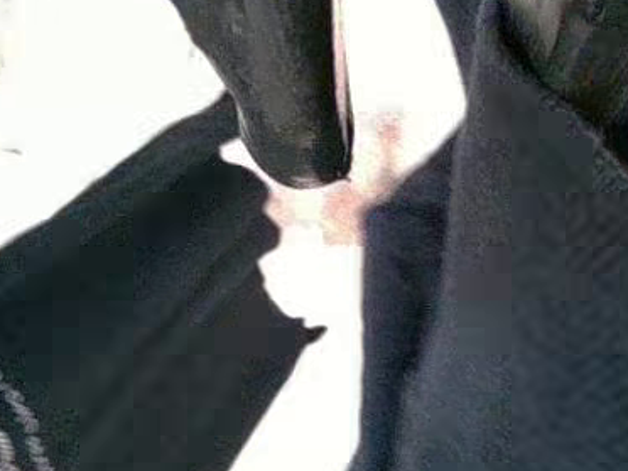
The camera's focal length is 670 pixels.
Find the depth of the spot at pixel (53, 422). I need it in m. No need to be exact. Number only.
0.49
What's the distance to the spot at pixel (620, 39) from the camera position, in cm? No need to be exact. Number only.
6
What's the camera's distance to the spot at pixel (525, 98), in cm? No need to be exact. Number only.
7
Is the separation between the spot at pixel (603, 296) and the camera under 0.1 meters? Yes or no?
yes
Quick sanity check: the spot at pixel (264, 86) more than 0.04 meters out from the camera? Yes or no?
yes
